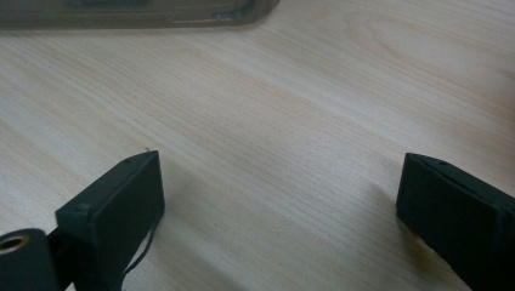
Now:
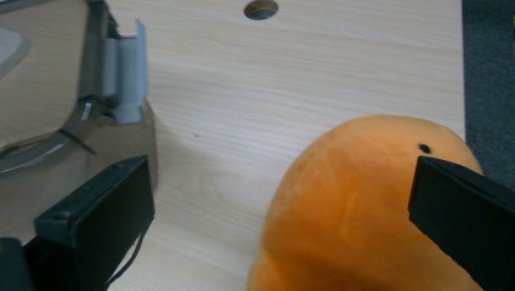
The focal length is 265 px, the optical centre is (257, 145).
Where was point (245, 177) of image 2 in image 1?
[427, 30]
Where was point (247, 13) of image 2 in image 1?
out of view
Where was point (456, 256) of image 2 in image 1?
on the gripper
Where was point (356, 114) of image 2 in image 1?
out of view
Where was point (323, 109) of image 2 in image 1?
out of view
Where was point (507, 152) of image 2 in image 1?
out of view
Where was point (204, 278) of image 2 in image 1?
[363, 153]
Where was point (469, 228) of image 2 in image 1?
on the gripper
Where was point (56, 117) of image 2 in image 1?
out of view
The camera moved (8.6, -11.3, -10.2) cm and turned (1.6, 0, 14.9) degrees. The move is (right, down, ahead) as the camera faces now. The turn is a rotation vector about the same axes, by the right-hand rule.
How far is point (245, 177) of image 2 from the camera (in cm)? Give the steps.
In image 1: (427, 30)
Lens distortion: small
With the camera's turn undone = (427, 30) rotated by (-1.6, 0, -14.9) degrees = (391, 0)
Disparity in y = 0 − 177 = -177 px
Pixels from centre = 0 − 145 = -145 px
Depth = (focal length × move down − pixels from centre × move ahead) ÷ disparity = (265 × (-11.3) − (-145) × (-10.2)) ÷ (-177) = (-2994.5 − 1479) ÷ (-177) = -4473.5 ÷ (-177) = 25.3 cm
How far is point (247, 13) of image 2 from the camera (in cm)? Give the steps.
In image 1: out of view, so can't triangulate
Depth ≈ 37.8 cm
